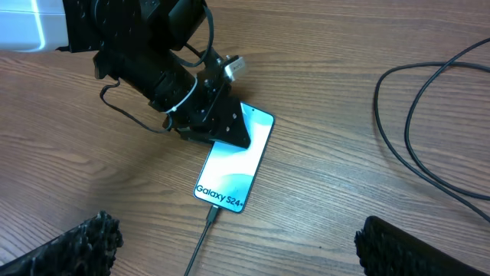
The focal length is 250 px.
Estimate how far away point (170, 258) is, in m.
0.36
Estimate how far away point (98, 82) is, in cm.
51.4
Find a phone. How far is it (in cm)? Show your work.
Pixel: (228, 172)
Edges: (216, 204), (255, 108)
Size in pixels = sqrt((255 - 216)^2 + (204 - 108)^2) = 104 px
Real size: about 15.8 cm
Distance = focal length * real size / size in pixels = 250 * 15.8 / 104 = 38.0 cm
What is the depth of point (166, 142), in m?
0.42
